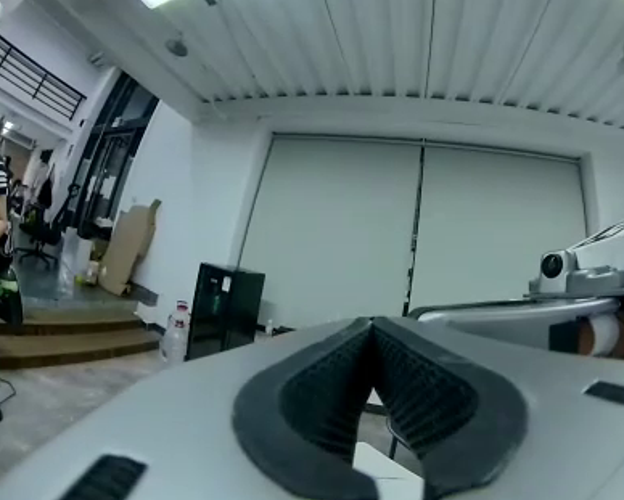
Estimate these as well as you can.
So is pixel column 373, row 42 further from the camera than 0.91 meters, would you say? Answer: Yep.
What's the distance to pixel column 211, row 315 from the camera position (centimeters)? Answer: 199.3 centimeters.
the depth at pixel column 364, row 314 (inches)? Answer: 92.1 inches.
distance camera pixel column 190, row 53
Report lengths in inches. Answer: 79.1 inches.
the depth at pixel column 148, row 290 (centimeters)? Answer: 309.5 centimeters.
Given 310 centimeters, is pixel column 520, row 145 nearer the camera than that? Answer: Yep.
